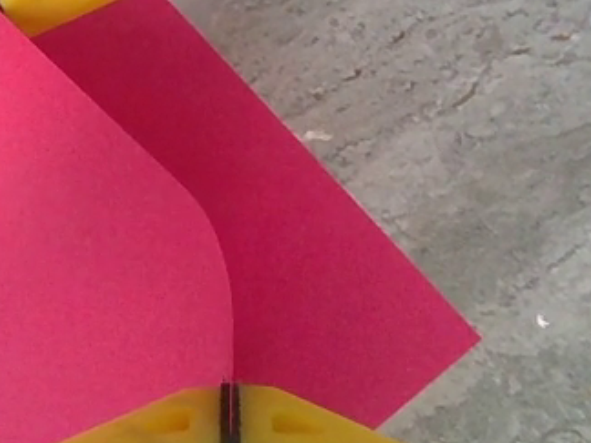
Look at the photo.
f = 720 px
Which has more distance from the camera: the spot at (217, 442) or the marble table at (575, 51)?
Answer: The marble table at (575, 51)
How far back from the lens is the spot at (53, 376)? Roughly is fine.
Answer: 142 millimetres
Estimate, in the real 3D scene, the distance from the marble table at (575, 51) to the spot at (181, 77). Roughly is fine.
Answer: 74 millimetres
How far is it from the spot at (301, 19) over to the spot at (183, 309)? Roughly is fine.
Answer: 61 millimetres
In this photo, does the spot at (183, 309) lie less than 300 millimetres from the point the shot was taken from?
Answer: Yes
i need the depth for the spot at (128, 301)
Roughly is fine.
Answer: 138 millimetres
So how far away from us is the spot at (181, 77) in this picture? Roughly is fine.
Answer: 144 millimetres
